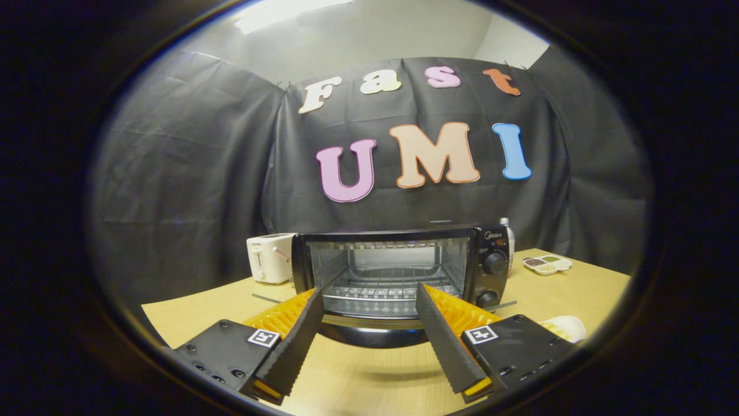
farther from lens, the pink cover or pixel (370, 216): not found
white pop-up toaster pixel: (270, 256)
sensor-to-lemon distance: no lemon in view
